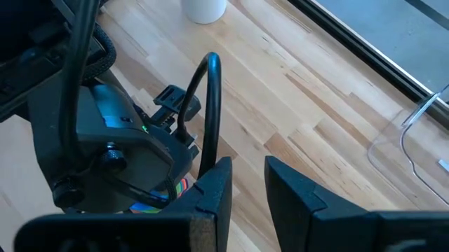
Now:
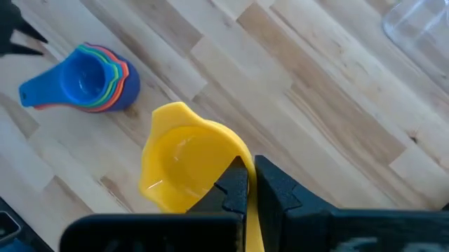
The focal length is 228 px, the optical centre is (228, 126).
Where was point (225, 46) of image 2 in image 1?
[255, 163]
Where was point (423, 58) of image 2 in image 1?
[398, 181]
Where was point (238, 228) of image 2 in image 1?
on the gripper
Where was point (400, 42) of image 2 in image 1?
[381, 169]
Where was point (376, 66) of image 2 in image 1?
[367, 185]
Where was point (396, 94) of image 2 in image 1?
[383, 208]
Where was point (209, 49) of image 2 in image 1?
[243, 164]
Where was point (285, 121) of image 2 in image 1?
hidden
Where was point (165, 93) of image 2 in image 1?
hidden
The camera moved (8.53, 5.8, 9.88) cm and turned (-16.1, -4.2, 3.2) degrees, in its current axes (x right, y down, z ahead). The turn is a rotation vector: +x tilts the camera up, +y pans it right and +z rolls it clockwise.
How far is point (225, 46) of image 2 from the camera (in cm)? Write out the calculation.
Same point in image 1: (255, 163)
Lens distortion: small
Corrected for the turn = (255, 163) rotated by (16.1, 4.2, -3.2) degrees = (272, 96)
Parallax in y = 96 − 46 = 50 px
Pixels from centre = 96 − 126 = -30 px
Depth = (focal length × move down − pixels from centre × move ahead) / parallax = (228 × 5.8 − (-30) × 9.88) / 50 = (1322.4 − (-296.4)) / 50 = 1618.8 / 50 = 32.4 cm
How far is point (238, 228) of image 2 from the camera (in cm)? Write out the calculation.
Same point in image 1: it moves with the camera, so can't triangulate
Estimated depth ≈ 3.5 cm
